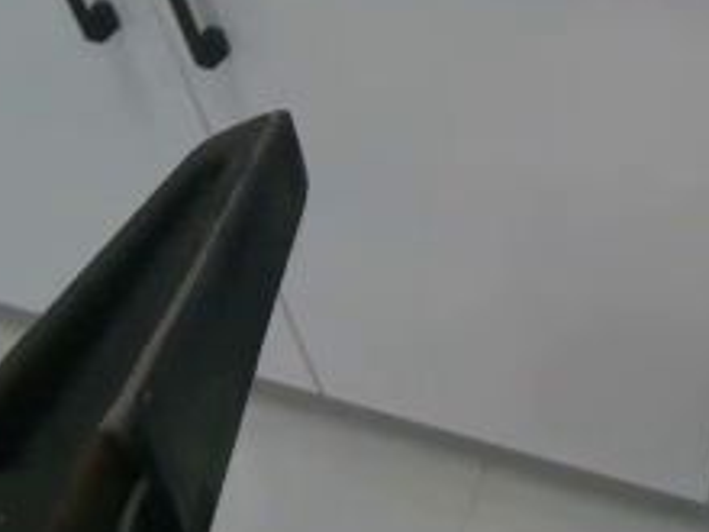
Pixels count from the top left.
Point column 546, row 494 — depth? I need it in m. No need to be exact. Approx. 0.99 metres.
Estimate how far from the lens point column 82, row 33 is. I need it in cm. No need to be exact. Approx. 65 centimetres.
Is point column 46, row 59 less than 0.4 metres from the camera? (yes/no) No.
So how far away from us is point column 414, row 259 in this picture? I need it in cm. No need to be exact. Approx. 72 centimetres.
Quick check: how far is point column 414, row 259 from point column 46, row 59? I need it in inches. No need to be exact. Approx. 10 inches.
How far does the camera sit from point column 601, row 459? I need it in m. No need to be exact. Approx. 0.84 metres.
